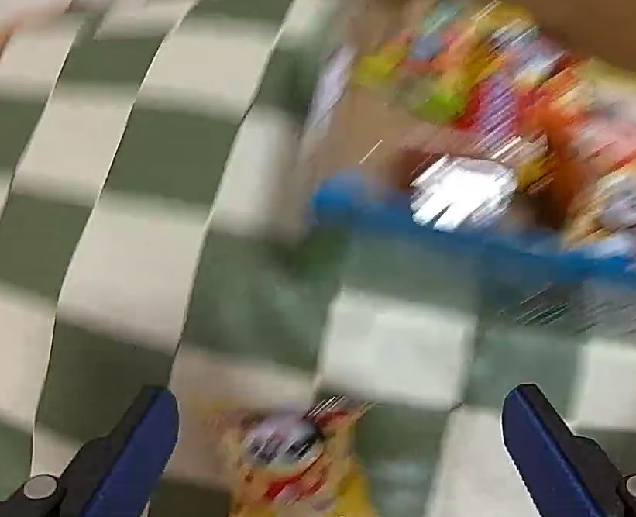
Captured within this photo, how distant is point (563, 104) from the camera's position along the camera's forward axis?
0.263 m

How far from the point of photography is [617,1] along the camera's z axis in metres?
0.269

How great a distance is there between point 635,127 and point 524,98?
0.094 meters

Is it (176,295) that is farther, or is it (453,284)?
(176,295)

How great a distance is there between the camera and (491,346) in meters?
0.253

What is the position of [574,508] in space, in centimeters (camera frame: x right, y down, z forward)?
(4.8, 4.8, 7.2)

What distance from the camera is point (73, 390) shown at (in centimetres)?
23.8

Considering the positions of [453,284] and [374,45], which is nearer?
[453,284]

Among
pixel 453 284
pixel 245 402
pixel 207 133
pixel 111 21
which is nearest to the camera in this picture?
pixel 453 284

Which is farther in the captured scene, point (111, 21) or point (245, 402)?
point (111, 21)

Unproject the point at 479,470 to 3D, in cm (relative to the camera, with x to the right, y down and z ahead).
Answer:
(9.0, 11.9, 23.7)

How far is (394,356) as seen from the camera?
0.822 feet

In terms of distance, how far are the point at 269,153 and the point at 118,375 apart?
0.507 feet

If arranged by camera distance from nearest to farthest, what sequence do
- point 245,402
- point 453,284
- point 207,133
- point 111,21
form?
point 453,284 → point 245,402 → point 207,133 → point 111,21

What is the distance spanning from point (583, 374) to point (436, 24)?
243 millimetres

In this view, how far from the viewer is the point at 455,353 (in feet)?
0.827

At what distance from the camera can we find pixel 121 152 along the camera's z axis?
0.277 m

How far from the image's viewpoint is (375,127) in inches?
11.56

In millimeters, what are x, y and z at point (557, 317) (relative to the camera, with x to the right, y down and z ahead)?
(125, 31, 226)

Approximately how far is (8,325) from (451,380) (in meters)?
0.265

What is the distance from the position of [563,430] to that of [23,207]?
1.031ft

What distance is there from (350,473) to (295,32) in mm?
286

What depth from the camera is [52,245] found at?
0.858ft
